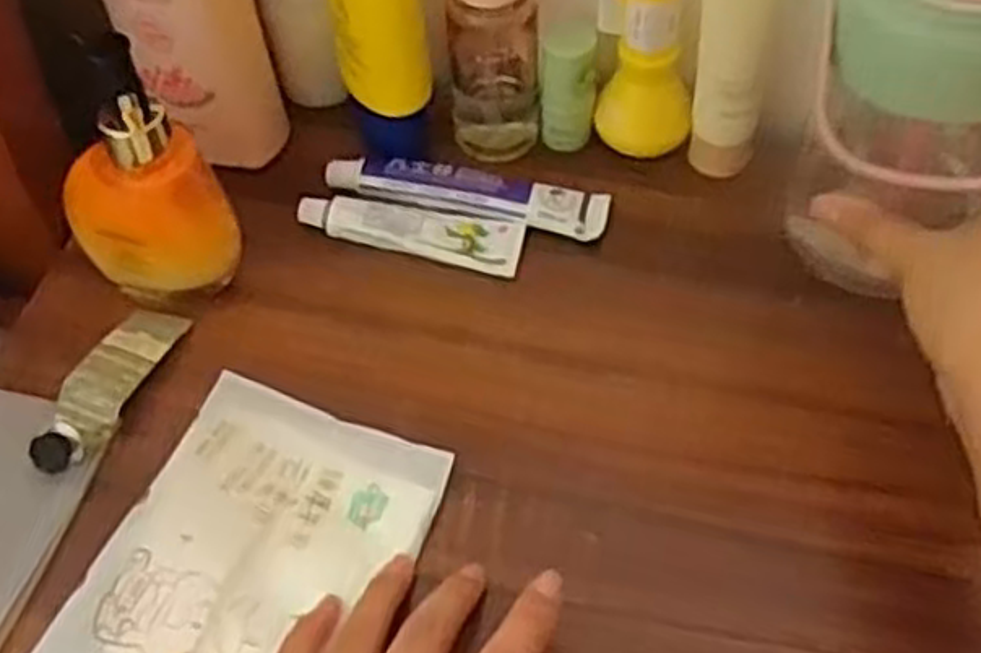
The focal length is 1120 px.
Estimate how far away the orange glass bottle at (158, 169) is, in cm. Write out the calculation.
Edges: (84, 47), (231, 281)
Real size: about 11.5 cm
Apparent size = sqrt((231 - 84)^2 + (281 - 47)^2) = 276 px
Distance = focal length * real size / apparent size = 1120 * 11.5 / 276 = 46.7 cm
